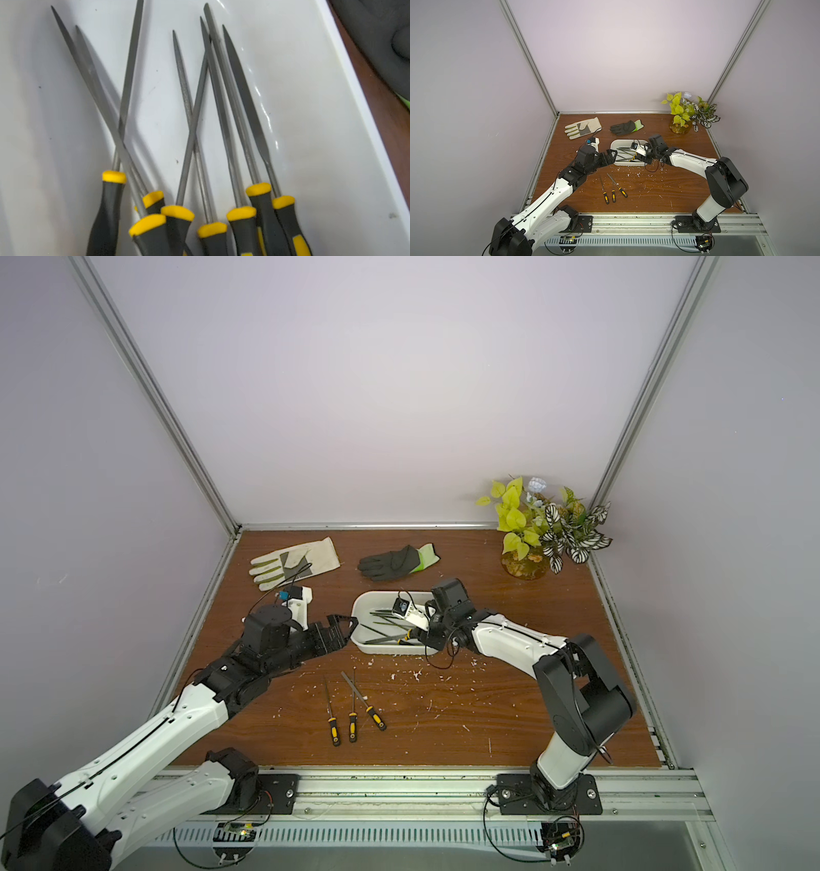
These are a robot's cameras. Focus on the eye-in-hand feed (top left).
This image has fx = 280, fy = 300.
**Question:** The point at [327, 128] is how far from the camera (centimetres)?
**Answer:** 15.3 centimetres

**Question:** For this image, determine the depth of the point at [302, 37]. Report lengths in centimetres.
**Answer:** 15.4 centimetres

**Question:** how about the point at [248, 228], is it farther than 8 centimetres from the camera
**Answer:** yes

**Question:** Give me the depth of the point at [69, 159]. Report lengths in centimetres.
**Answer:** 15.3 centimetres

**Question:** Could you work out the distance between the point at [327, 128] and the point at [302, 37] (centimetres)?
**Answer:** 4.7 centimetres

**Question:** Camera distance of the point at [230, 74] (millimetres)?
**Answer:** 198 millimetres

